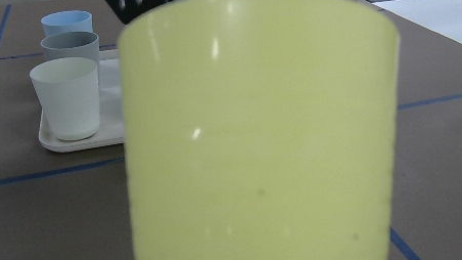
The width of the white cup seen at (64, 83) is 6.5 cm.
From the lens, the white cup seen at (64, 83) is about 52.6 cm away.
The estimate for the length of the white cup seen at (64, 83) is 10.2 cm.
